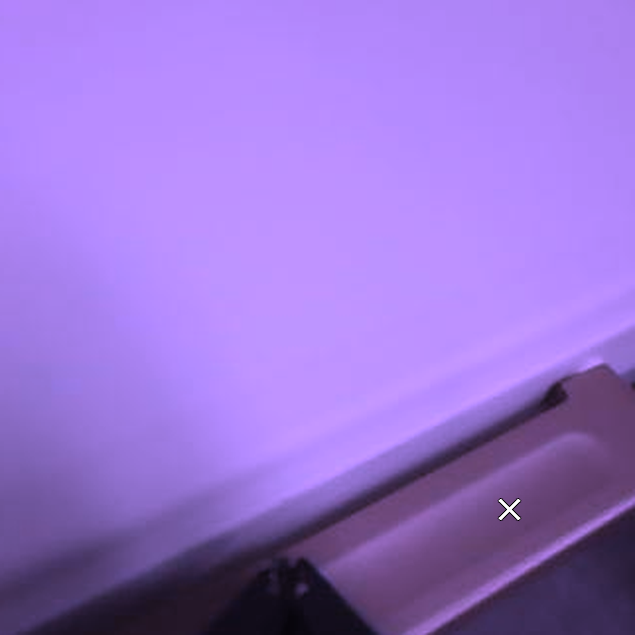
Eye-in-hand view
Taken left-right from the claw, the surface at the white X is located 3.6 cm to the right.
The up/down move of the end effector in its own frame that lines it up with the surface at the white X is 0.3 cm up.
